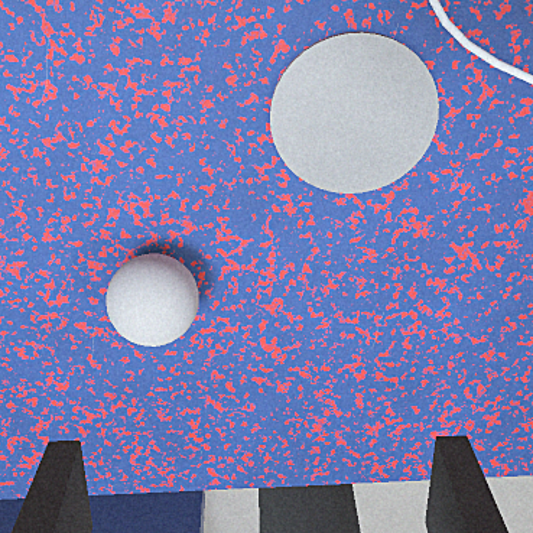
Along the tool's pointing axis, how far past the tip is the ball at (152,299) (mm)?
~252 mm
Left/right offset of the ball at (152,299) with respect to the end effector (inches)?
2.4 in left
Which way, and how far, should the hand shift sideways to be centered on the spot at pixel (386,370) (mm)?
92 mm right
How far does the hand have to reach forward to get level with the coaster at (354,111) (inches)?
~11.8 in
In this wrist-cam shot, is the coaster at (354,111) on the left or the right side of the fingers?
right
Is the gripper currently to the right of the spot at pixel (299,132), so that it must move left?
no
